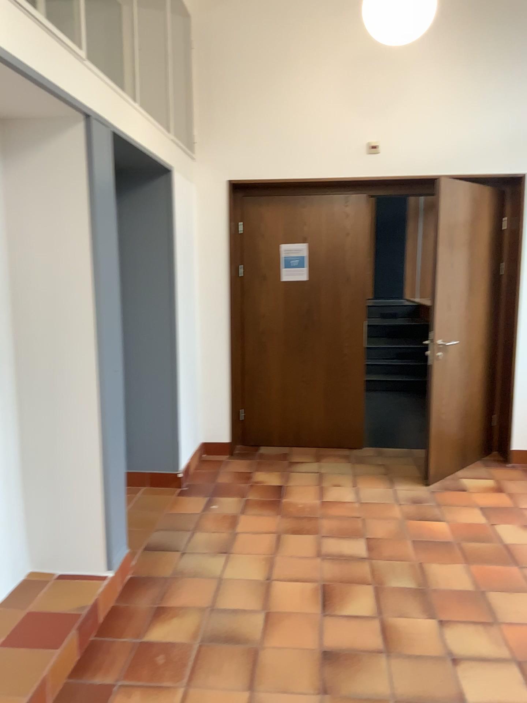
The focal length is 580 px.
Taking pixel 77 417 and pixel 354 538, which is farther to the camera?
pixel 354 538

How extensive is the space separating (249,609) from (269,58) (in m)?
3.75

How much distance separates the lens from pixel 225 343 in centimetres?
477

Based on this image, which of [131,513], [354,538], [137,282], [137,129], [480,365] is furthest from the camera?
[480,365]

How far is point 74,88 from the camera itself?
2256mm

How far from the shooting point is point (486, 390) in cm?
452

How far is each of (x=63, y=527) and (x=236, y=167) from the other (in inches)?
114

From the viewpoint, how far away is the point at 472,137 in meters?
4.29

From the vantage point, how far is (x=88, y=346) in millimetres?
2588

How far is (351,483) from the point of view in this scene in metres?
4.14

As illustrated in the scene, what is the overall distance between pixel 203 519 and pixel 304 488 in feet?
2.68

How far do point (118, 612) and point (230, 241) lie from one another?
2999 mm

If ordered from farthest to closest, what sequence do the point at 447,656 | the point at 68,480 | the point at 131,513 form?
the point at 131,513 → the point at 68,480 → the point at 447,656

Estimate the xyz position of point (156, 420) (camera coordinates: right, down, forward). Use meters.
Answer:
(-0.74, 0.53, 4.09)

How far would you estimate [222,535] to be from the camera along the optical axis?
10.9 feet

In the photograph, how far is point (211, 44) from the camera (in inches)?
173

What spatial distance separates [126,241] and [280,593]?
2408mm

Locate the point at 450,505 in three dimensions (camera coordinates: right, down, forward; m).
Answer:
(1.21, 1.04, 3.76)

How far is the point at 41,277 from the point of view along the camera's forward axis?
2582mm

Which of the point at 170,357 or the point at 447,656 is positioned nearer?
the point at 447,656

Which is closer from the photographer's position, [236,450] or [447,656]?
[447,656]

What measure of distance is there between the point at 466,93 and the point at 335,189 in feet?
3.81

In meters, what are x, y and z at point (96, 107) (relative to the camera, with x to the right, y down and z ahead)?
(-0.70, -1.00, 2.46)
